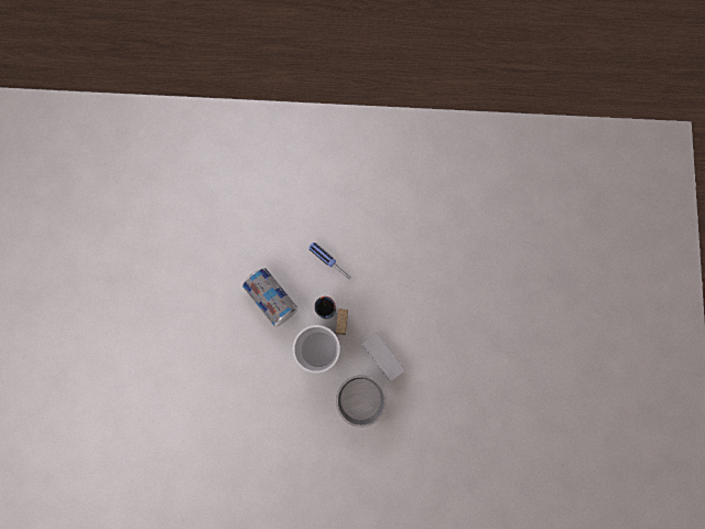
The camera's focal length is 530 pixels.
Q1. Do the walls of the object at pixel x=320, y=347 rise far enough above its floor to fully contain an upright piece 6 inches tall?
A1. No.

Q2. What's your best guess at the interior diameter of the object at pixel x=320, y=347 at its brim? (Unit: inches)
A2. 4

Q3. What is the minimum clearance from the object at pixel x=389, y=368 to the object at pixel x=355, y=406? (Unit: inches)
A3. 1

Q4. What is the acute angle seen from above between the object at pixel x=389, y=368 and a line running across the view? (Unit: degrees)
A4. 52

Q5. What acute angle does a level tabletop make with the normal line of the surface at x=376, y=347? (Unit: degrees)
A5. 89

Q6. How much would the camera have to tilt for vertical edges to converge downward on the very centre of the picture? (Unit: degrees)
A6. 10

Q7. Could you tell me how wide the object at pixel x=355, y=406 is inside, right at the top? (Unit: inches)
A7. 4

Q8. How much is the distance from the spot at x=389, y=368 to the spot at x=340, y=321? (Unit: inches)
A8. 6

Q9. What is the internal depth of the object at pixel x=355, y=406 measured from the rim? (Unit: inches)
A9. 2

